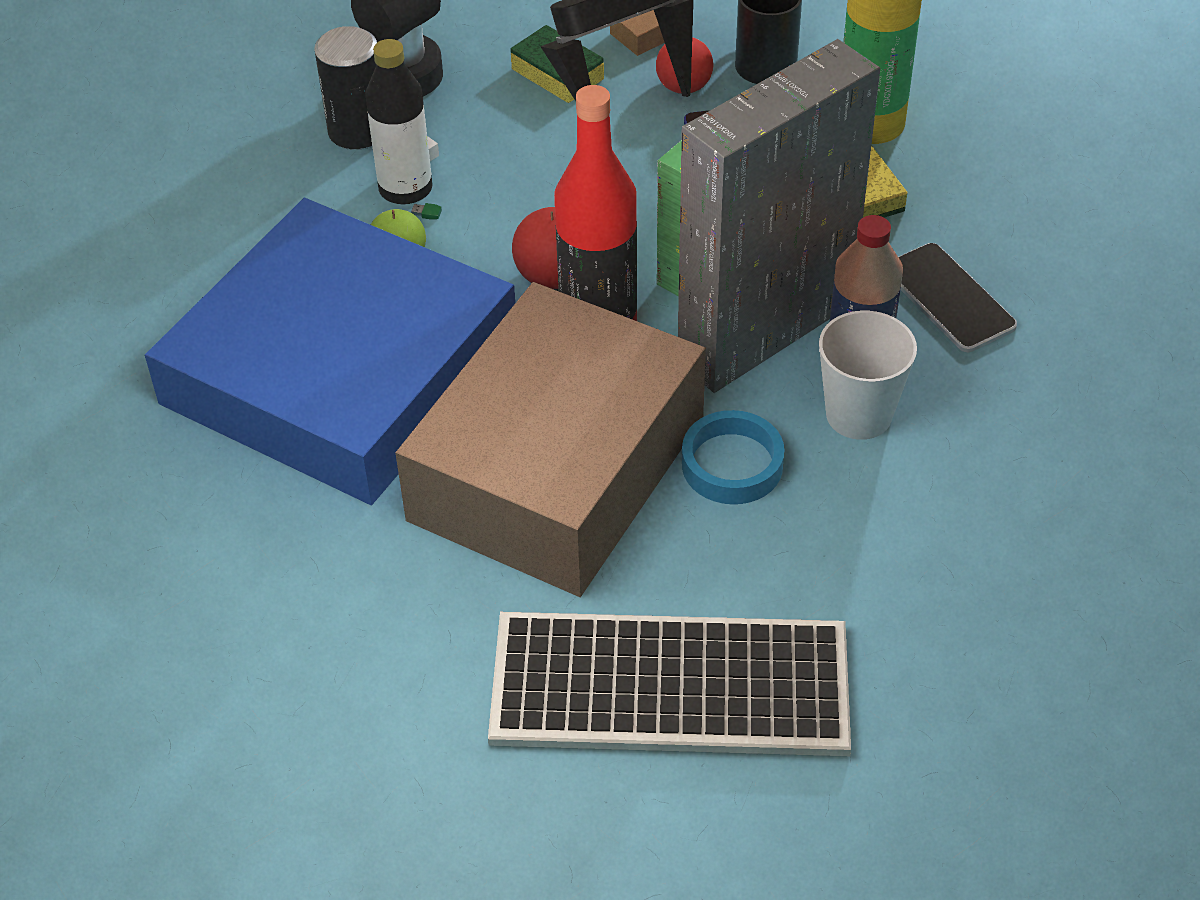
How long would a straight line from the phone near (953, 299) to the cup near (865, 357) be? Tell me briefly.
Best guess: 0.15 metres.

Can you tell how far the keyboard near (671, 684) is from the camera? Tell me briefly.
I'd estimate 1.63 metres.

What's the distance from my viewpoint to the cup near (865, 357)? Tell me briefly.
I'd estimate 1.83 metres.

